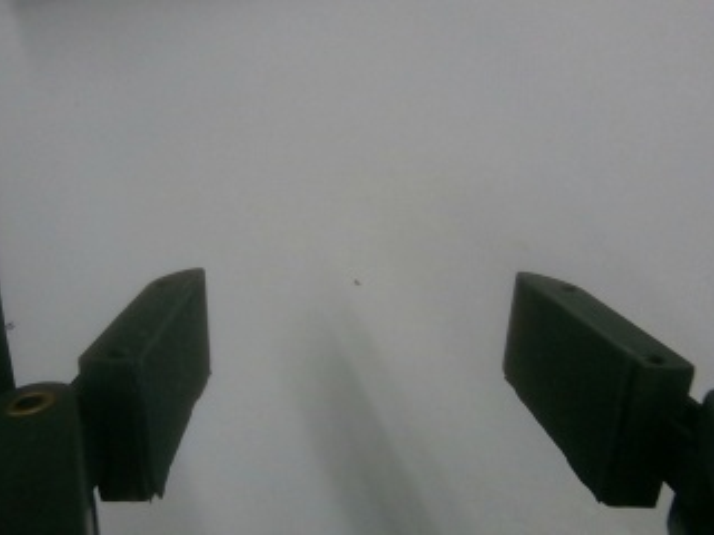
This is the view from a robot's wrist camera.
the white tabletop seen at column 400, row 134 depth from viewpoint ... 233 mm
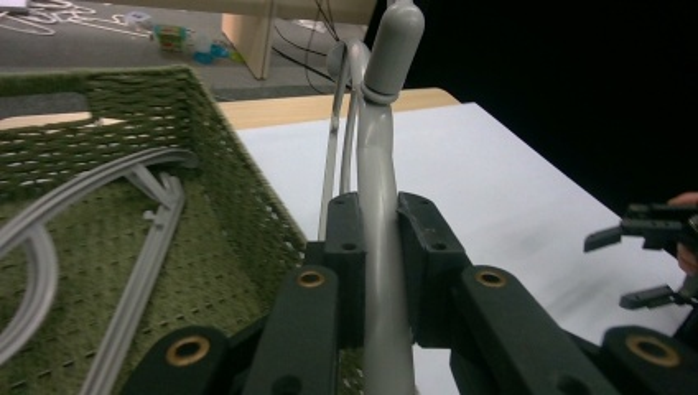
the basket seen at column 221, row 155 depth from viewpoint ... 325 mm
